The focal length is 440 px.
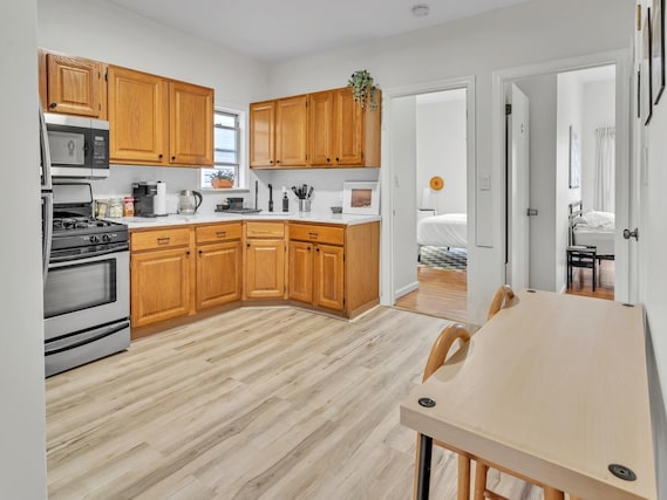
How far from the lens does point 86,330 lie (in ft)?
9.76

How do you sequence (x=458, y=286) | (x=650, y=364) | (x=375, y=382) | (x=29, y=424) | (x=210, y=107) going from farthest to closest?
1. (x=458, y=286)
2. (x=210, y=107)
3. (x=375, y=382)
4. (x=650, y=364)
5. (x=29, y=424)

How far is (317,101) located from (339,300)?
79.6 inches

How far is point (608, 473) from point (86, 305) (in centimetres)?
312

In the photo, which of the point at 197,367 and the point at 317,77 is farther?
the point at 317,77

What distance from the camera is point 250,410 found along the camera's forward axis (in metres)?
2.36

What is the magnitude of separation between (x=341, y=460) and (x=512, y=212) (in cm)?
272

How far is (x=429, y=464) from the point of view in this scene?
3.21 feet

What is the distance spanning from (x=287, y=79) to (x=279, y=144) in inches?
33.5

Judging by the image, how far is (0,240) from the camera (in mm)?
956

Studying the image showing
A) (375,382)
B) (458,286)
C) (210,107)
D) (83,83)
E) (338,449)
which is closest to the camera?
(338,449)

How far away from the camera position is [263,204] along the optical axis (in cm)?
526

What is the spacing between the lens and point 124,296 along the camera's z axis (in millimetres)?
3231

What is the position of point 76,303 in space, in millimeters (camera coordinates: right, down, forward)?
(-1698, 357, 2939)

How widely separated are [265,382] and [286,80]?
3613 mm

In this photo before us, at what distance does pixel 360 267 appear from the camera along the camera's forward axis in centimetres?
416

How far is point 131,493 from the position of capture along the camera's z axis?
171 centimetres

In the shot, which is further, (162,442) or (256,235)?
(256,235)

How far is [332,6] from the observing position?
3607 mm

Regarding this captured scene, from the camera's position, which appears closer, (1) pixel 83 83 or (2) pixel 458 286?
(1) pixel 83 83

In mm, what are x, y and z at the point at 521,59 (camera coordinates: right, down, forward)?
(1511, -1538, 3489)

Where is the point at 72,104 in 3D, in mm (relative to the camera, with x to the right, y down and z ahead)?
(-1907, -1062, 3242)

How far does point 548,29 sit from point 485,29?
1.65ft
